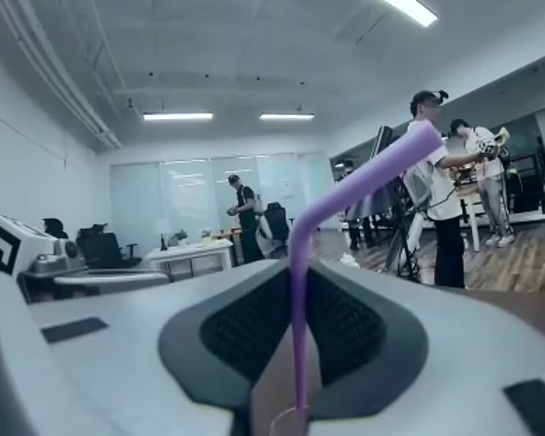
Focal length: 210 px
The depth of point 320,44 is 2.75 metres.
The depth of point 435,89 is 2.44 metres.
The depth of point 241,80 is 3.72 metres.
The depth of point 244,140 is 4.76 metres.
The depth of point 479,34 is 1.38 metres.
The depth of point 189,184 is 4.41 metres.
